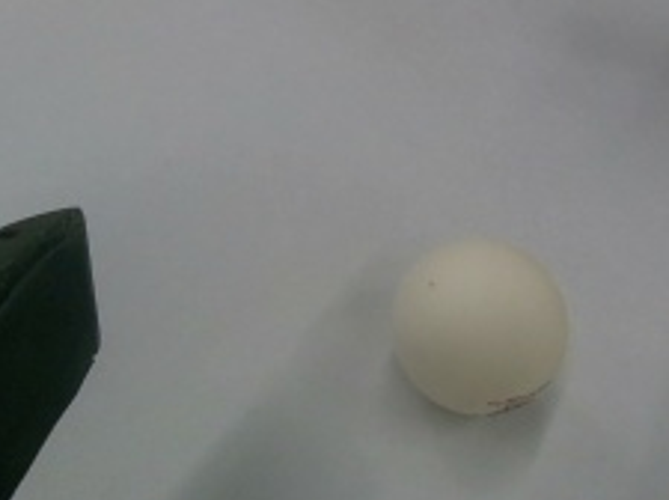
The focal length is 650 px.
the white ball near (480, 305) z-depth (inches) ... 5.5
gripper opening for the white ball near (480, 305) (inches) ... 1.5
